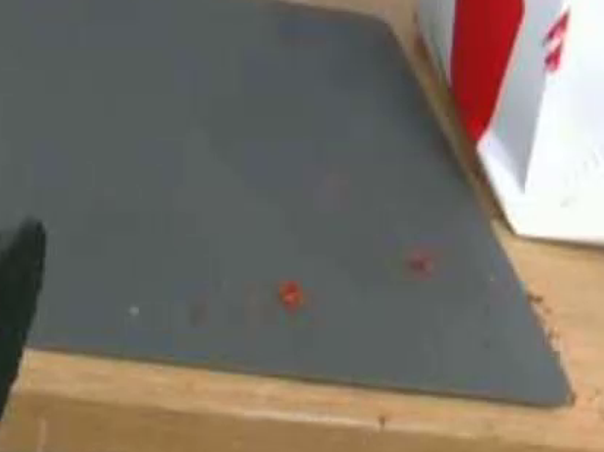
<question>How far is it from the surface at <132, 160> over to the surface at <502, 271>?</question>
<answer>0.179 m</answer>
<question>What is the distance between the camera and the surface at <535, 170>?</question>
<answer>0.347 m</answer>
<question>the depth at the surface at <285, 250>?</question>
<answer>0.307 m</answer>
<question>Looking at this photo, what's the depth of the surface at <502, 271>?</question>
<answer>0.325 m</answer>
<question>What distance is the surface at <439, 426> from the camera at?</question>
<answer>0.240 m</answer>
<question>Tell me the distance from the viewpoint to the surface at <316, 299>.</question>
<answer>0.284 m</answer>
<question>how far apart the surface at <439, 426> and the surface at <316, 299></question>
<answer>0.066 m</answer>
